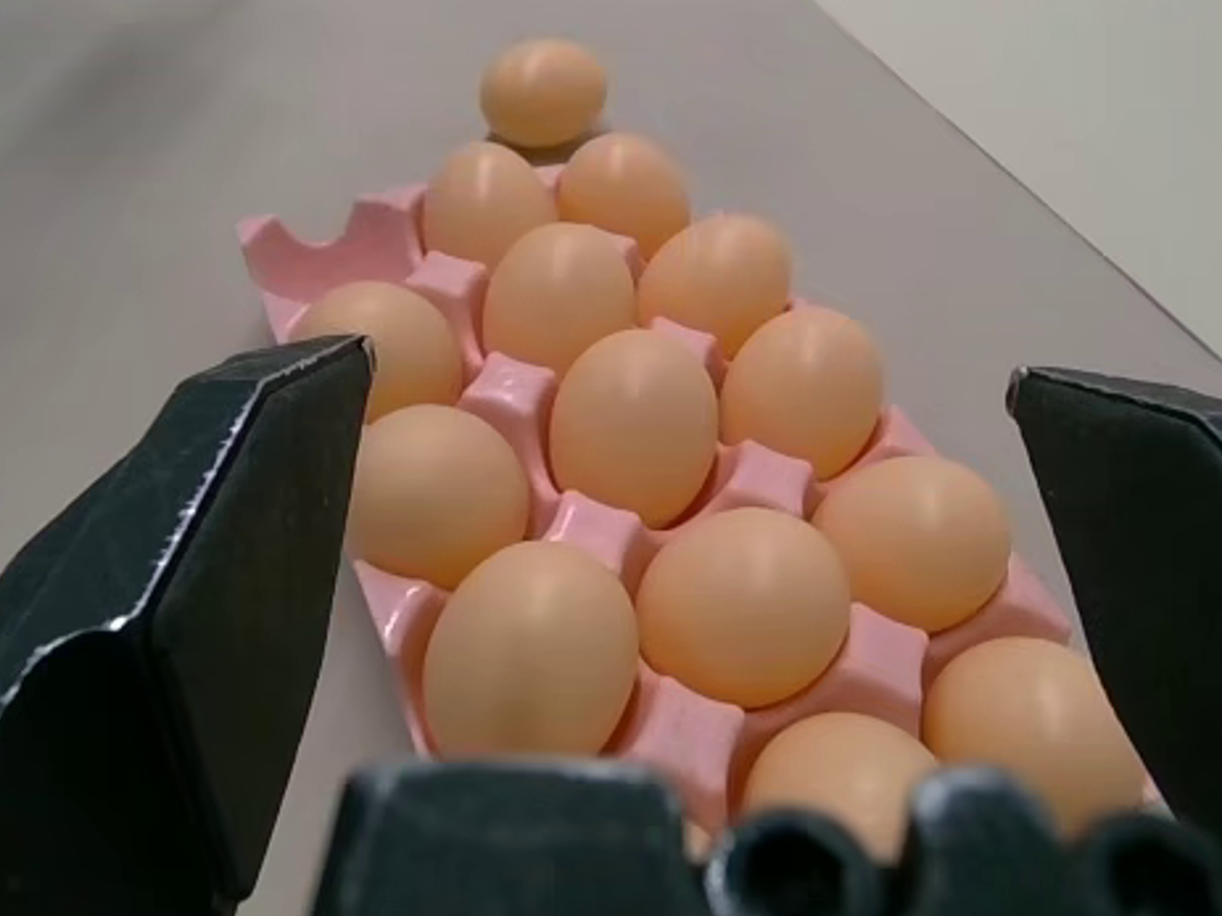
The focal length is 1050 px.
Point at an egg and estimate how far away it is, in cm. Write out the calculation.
Location: (748, 589)
Endpoints: (655, 559), (837, 650)
Size in pixels = √((837 − 655)² + (650 − 559)²) = 203 px
Real size ≈ 3.9 cm
Distance from the camera = focal length × real size ÷ size in pixels = 1050 × 3.9 ÷ 203 = 20.2 cm
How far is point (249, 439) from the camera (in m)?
0.069
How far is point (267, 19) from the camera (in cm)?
43.3
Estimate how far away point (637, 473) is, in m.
0.230
